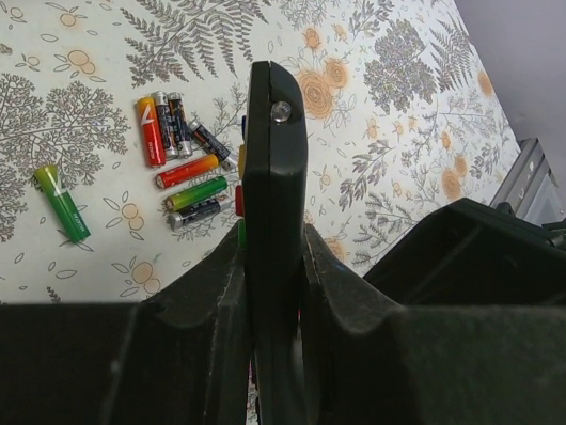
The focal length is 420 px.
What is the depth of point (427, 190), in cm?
45.3
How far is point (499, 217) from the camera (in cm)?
16.2
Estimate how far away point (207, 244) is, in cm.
27.4
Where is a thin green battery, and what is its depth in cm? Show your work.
Location: (48, 176)
Opposite edges: (43, 167), (82, 238)
Apparent span = sqrt((82 - 43)^2 + (238 - 167)^2) = 81 px
Actual span ≈ 4.2 cm
Distance = focal length * actual span / apparent span = 420 * 4.2 / 81 = 21.8 cm
